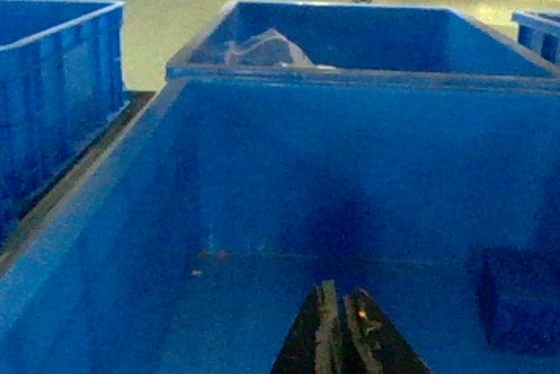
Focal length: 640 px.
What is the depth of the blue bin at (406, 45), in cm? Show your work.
True span ≈ 34.3 cm
Opposite edges: (194, 39), (525, 49)
Span in pixels = √((525 − 194)² + (49 − 39)²) = 331 px
Depth = focal length × true span ÷ span in pixels = 640 × 34.3 ÷ 331 = 66.3 cm
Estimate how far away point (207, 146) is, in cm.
52.5
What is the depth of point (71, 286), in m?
0.248
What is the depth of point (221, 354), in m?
0.433
